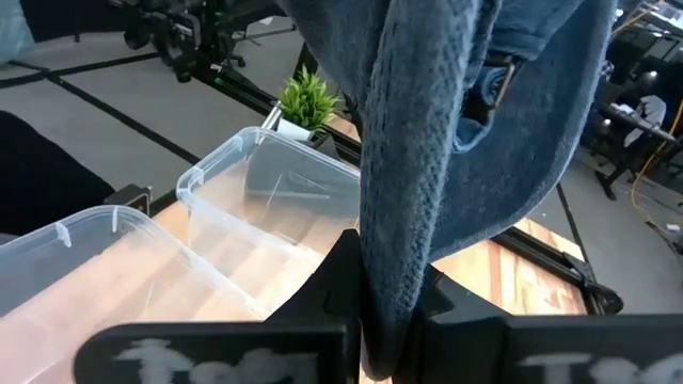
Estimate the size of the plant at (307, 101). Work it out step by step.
Real span ≈ 10.2 cm
Edge pixels: (286, 87), (330, 117)
Span in the image = √((330 − 286)² + (117 − 87)²) = 53 px
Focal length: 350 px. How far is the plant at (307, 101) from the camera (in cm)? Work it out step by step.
Distance = focal length × real span ÷ span in the image = 350 × 10.2 ÷ 53 = 67.4 cm
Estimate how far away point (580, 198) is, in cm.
371.8
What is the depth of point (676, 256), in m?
3.430
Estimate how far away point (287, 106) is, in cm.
67.7
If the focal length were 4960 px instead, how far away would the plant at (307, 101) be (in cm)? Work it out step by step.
Distance = focal length × real span ÷ span in the image = 4960 × 10.2 ÷ 53 = 954.6 cm
